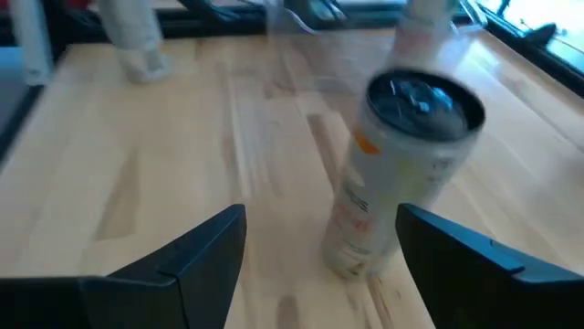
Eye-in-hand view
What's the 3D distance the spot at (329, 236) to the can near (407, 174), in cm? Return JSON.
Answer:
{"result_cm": 10.1}
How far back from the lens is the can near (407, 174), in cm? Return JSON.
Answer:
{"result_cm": 13.7}
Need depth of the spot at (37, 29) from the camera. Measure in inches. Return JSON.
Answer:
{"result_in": 14.9}
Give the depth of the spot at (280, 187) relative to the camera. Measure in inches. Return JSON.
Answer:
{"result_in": 11.4}
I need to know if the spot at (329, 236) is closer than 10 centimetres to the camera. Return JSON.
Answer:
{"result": false}
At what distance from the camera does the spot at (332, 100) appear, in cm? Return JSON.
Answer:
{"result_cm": 39.0}
